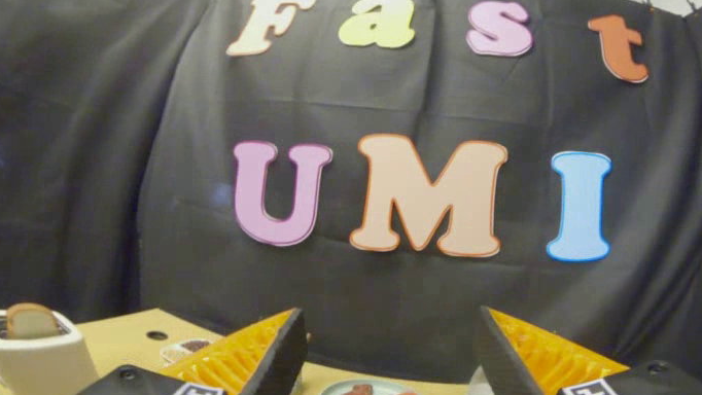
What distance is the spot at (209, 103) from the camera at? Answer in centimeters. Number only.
93.1
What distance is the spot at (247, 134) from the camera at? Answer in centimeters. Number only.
88.7
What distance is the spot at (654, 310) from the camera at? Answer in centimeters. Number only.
52.6
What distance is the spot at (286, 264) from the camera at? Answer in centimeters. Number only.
82.8
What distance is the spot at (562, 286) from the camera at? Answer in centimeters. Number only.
63.4
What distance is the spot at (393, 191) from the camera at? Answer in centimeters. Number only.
76.0
